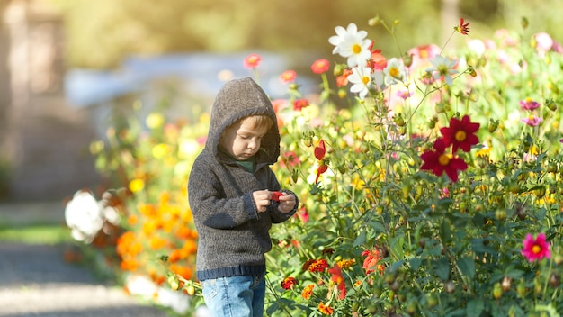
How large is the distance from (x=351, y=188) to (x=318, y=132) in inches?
15.1

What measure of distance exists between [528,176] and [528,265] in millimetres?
344

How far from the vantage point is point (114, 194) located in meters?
13.9

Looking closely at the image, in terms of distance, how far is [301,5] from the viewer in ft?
145

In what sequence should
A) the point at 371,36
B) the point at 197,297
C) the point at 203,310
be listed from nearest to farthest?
the point at 197,297
the point at 203,310
the point at 371,36

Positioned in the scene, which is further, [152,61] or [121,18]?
[121,18]

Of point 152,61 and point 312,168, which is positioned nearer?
point 312,168

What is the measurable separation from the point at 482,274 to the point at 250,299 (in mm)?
751

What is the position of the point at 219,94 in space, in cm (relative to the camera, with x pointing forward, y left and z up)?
(558, 18, 18)

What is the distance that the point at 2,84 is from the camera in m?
35.6

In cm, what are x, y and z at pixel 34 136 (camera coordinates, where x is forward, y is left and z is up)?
(2642, 334, 30)

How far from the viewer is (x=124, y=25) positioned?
172 ft

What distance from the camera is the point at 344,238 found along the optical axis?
5848 mm

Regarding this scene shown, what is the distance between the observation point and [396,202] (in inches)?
200

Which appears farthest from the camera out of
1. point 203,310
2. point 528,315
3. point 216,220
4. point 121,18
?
point 121,18

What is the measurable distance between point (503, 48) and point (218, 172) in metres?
5.18

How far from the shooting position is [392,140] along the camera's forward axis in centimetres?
578

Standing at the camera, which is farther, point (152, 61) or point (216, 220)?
point (152, 61)

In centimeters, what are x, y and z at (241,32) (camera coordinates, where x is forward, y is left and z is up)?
(4766, 98, 306)

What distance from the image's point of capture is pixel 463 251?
507 cm

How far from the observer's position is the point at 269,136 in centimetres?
579

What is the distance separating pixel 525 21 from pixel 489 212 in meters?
2.22

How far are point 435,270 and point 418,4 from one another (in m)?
33.1
